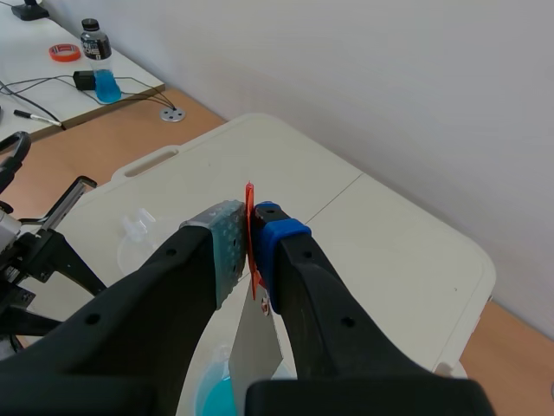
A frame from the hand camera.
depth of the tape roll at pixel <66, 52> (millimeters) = 1126
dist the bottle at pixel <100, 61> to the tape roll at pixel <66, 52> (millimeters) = 321
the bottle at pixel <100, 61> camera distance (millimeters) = 929
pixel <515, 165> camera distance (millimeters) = 567
